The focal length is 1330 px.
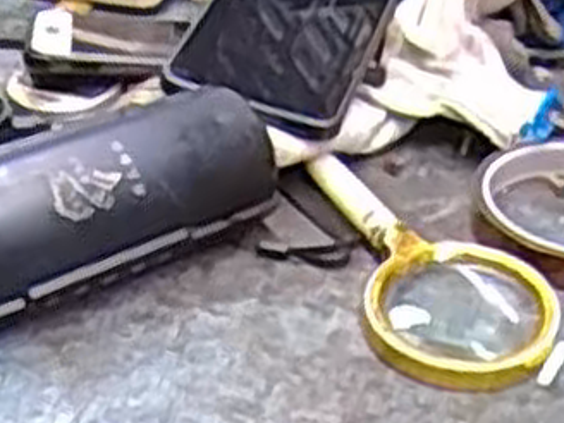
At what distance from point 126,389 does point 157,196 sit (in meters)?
0.072

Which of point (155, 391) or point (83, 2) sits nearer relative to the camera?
point (155, 391)

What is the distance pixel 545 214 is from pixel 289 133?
0.371ft

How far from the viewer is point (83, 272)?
47.3cm

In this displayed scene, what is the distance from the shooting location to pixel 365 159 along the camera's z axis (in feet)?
1.867

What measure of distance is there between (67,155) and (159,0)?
0.732 feet

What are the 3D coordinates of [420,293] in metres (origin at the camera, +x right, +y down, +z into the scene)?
(0.051, 0.030, 0.488)

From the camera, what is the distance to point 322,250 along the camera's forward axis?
519 mm

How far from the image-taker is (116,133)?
1.624 feet

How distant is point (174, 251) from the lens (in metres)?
0.503

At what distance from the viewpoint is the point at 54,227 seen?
0.466 meters

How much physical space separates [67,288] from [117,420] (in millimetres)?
55

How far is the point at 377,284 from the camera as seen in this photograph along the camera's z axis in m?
0.490

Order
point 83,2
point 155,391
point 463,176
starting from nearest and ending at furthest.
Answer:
1. point 155,391
2. point 463,176
3. point 83,2

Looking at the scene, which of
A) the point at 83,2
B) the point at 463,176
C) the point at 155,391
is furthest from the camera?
the point at 83,2

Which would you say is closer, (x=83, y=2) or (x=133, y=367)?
(x=133, y=367)

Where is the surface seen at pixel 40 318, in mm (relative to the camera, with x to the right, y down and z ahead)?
(-85, 38, 478)

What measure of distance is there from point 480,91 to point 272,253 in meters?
0.127

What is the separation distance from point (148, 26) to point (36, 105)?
0.113 m

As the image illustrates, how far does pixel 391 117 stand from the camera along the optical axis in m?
0.586

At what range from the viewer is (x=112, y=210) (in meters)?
0.477

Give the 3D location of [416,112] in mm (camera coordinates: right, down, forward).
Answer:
(60, -44, 586)
